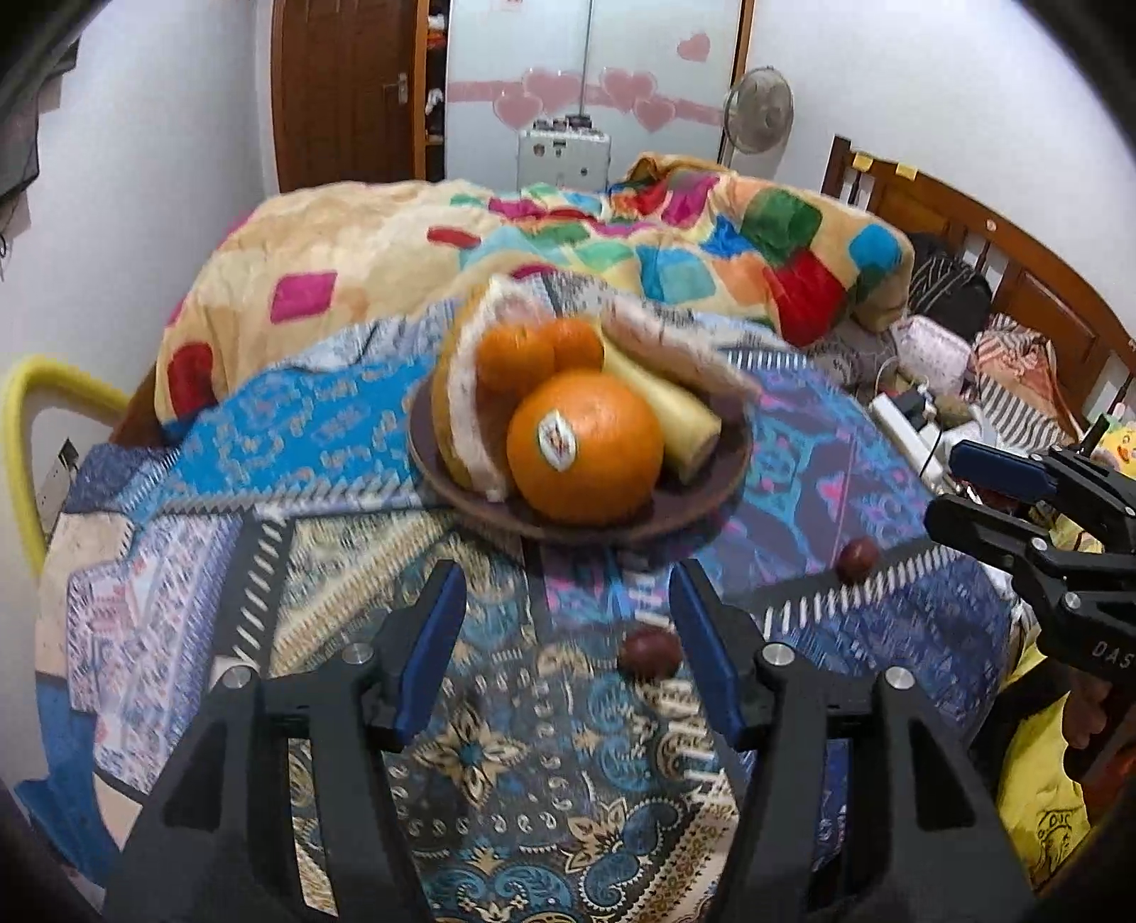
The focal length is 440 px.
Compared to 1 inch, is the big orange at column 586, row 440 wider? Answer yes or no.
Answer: Yes.
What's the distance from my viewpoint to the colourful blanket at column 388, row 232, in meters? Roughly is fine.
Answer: 0.56 meters or so.
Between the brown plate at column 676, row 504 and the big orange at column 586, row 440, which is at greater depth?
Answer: It would be the brown plate.
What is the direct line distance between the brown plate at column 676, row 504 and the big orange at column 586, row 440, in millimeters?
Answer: Straight line: 65 millimeters.
